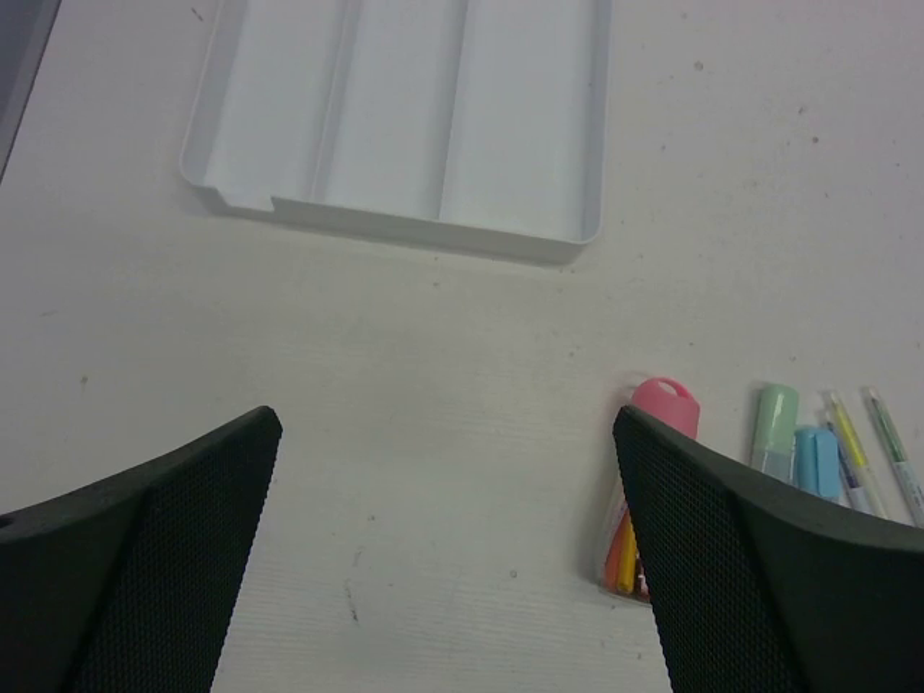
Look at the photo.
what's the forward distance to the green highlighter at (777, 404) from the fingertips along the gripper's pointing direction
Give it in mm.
142 mm.
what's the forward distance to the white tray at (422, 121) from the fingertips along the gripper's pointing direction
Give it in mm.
305 mm.
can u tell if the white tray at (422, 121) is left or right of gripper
Left.
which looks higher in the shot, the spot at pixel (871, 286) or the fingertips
The spot at pixel (871, 286).
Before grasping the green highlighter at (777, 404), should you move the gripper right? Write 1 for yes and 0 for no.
1
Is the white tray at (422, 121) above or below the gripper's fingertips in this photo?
Above.
